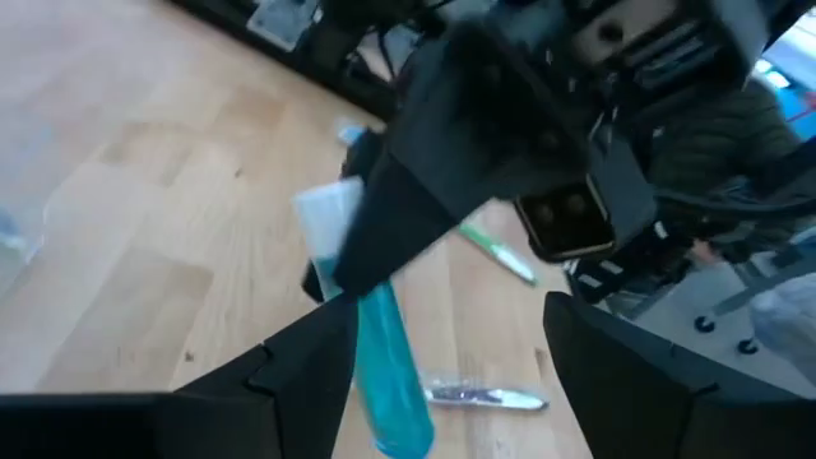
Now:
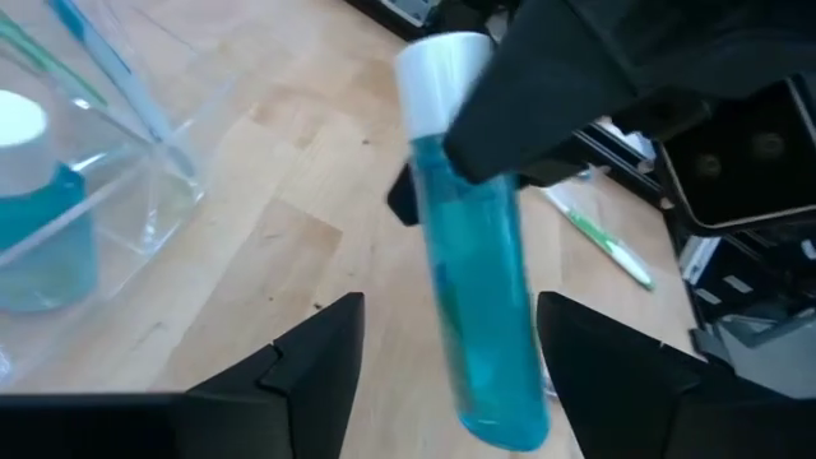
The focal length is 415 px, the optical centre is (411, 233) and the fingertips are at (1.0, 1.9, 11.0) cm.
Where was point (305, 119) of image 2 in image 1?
[168, 153]
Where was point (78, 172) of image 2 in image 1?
out of view
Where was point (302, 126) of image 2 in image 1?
[165, 162]
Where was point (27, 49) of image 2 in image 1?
out of view
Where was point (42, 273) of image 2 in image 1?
out of view
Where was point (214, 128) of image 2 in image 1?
[51, 175]
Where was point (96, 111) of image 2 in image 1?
out of view
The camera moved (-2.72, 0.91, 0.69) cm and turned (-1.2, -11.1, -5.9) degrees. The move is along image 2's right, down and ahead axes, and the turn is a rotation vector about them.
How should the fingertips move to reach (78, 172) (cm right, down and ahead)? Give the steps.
In image 1: out of view, so can't triangulate
Depth by eye ≈ 12.0 cm
Right of the camera ≈ -9.8 cm
Down from the camera ≈ -1.8 cm
From the fingertips = (right, down, depth) − fingertips = (-9.8, -1.8, 12.0) − (1.0, 1.9, 11.0) = (-10.8, -3.7, 1.0) cm
Between the fingers? no
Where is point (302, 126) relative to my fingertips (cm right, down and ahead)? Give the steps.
In image 1: (165, 162)
Lens distortion: small, but the point shifts too little to triangulate reliably
Depth by eye ≈ 29.7 cm
Right of the camera = (x − centre x) × depth ÷ focal length = (302 − 411) × 29.7 ÷ 415 = -7.8 cm
Down from the camera = (y − centre y) × depth ÷ focal length = (126 − 233) × 29.7 ÷ 415 = -7.7 cm
From the fingertips = (right, down, depth) − fingertips = (-7.8, -7.7, 29.7) − (1.0, 1.9, 11.0) = (-8.8, -9.6, 18.7) cm
Between the fingers? no
